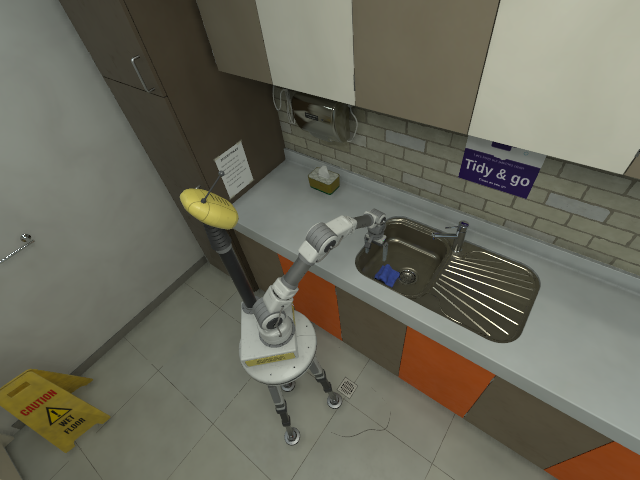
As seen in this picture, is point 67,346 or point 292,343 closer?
point 292,343

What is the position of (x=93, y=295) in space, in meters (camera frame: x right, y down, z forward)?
(-1.539, 0.377, 2.342)

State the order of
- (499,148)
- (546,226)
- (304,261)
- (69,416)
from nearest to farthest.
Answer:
1. (304,261)
2. (499,148)
3. (546,226)
4. (69,416)

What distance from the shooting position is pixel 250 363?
136.9 centimetres

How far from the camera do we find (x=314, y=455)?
2020mm

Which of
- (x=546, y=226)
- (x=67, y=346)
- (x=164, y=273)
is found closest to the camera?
(x=546, y=226)

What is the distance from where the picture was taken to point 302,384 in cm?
229.4

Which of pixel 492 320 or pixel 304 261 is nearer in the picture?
pixel 304 261

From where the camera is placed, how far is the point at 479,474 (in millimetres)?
1879

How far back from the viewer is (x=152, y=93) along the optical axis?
1618 mm

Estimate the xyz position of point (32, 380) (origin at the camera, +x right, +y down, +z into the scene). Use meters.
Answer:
(-1.600, 0.782, 1.919)

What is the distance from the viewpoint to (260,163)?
2254 mm

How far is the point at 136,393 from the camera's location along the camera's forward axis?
237.4 centimetres

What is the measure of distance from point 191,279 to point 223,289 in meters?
0.33

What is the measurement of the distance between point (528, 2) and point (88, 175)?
86.97 inches

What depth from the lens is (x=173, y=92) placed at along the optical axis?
5.230 ft

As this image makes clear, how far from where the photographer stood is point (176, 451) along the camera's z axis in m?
2.11

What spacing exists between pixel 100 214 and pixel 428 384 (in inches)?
88.92

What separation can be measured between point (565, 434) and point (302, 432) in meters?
1.36

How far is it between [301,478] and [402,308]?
1201 mm

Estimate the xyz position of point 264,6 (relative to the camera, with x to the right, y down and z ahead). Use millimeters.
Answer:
(-207, -872, 1288)

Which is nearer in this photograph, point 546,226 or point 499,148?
point 499,148

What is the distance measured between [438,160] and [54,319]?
2.49 meters
